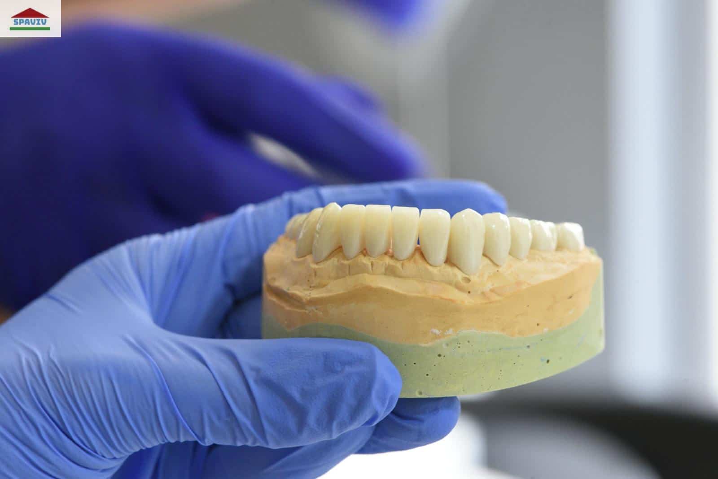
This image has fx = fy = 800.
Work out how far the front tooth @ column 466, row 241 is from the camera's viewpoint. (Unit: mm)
146 millimetres

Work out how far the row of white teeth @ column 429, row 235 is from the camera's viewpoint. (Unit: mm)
147 millimetres

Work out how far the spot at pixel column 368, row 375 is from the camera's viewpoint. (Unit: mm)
141 millimetres

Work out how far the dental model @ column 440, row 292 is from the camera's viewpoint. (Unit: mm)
143 millimetres

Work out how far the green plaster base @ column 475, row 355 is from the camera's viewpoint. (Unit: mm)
144 millimetres

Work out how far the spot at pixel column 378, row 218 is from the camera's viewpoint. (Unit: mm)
148 millimetres

